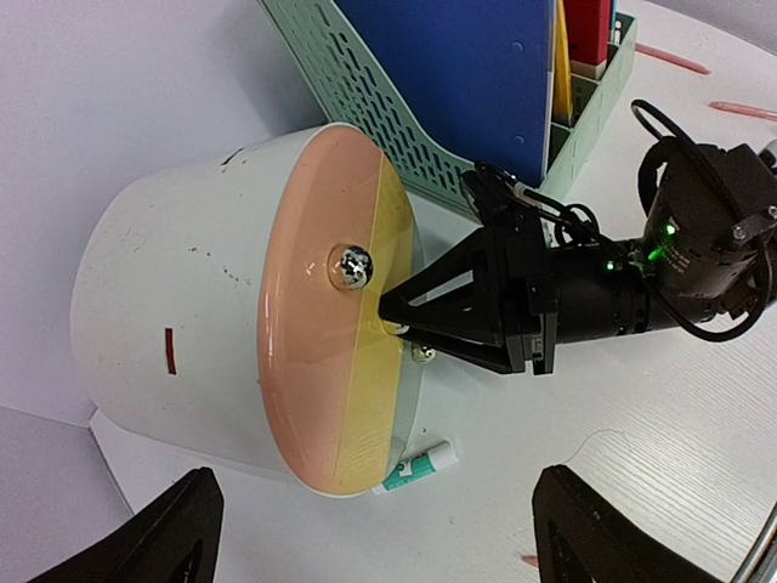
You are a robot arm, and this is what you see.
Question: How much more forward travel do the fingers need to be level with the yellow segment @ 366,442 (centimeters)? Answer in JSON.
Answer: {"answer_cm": 10.8}

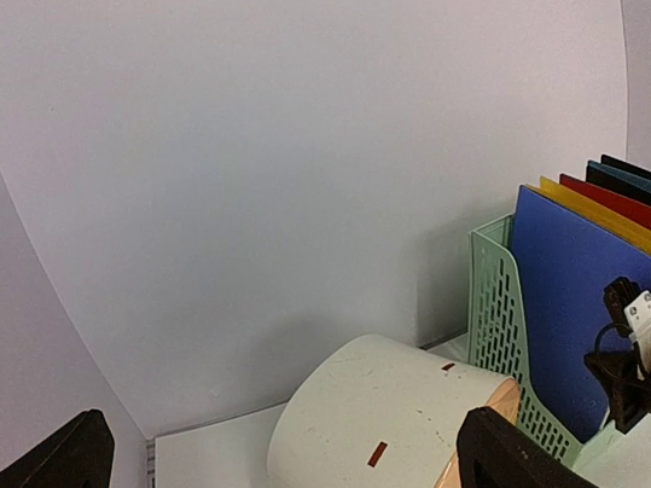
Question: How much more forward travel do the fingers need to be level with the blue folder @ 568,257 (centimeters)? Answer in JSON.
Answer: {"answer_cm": 28.1}

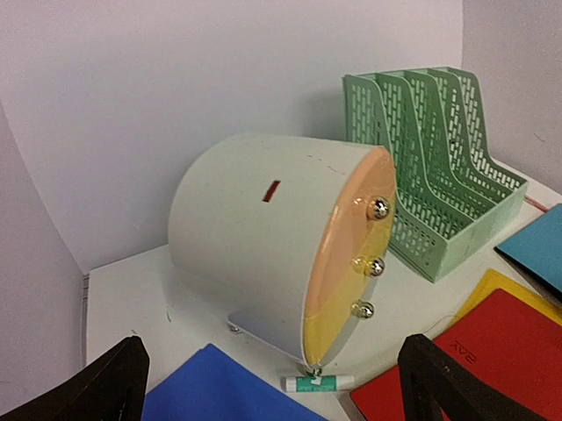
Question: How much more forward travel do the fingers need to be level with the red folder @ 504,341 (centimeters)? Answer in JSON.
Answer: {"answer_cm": 11.8}

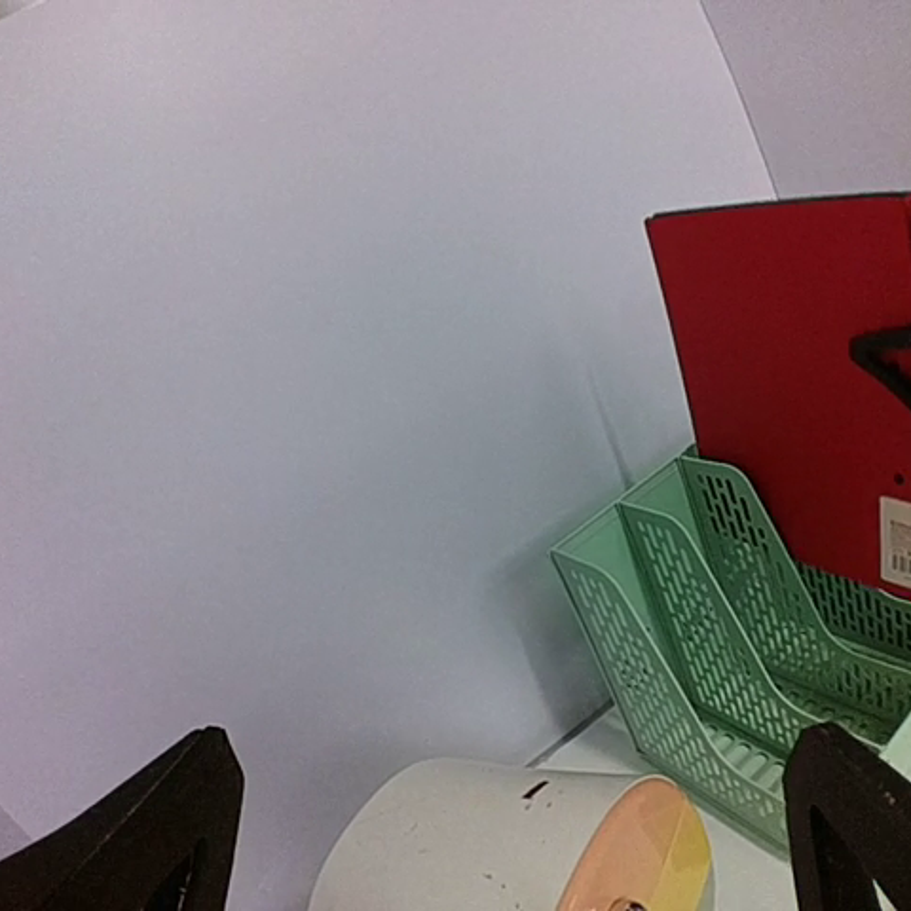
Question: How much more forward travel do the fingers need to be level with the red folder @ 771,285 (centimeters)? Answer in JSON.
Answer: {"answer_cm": 37.0}

